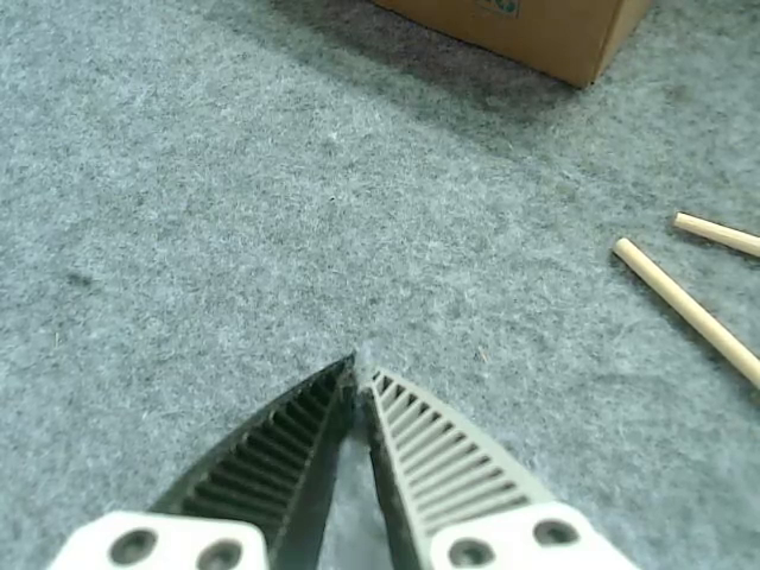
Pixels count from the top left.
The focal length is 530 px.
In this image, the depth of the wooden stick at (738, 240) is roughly 0.170 m.
